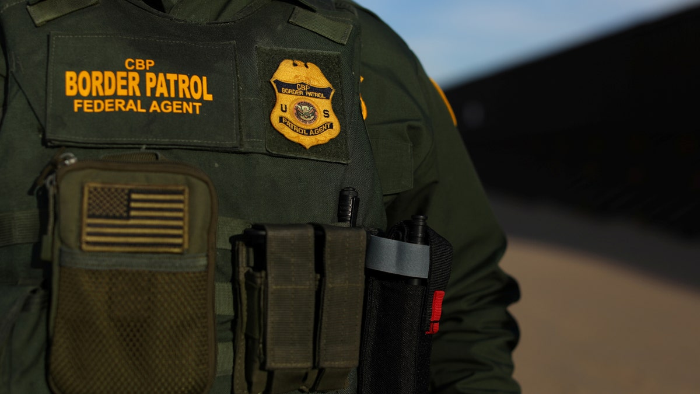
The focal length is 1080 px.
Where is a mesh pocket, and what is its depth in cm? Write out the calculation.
Pixel: (130, 332)
Endpoints: (53, 332), (207, 330)
Apparent size = sqrt((207 - 53)^2 + (332 - 330)^2) = 154 px
True size ≈ 10.6 cm
Depth = focal length * true size / apparent size = 1080 * 10.6 / 154 = 74.3 cm
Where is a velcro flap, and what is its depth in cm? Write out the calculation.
Pixel: (290, 297)
Endpoints: (288, 367), (291, 226)
Apparent size = sqrt((291 - 288)^2 + (367 - 226)^2) = 141 px
True size ≈ 10.1 cm
Depth = focal length * true size / apparent size = 1080 * 10.1 / 141 = 77.4 cm
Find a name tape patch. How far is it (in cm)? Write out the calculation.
Pixel: (141, 91)
Endpoints: (49, 86), (235, 98)
Apparent size = sqrt((235 - 49)^2 + (98 - 86)^2) = 186 px
True size ≈ 13.8 cm
Depth = focal length * true size / apparent size = 1080 * 13.8 / 186 = 80.1 cm
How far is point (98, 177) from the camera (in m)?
0.738
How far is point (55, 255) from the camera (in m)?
0.736
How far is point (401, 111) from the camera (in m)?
0.922
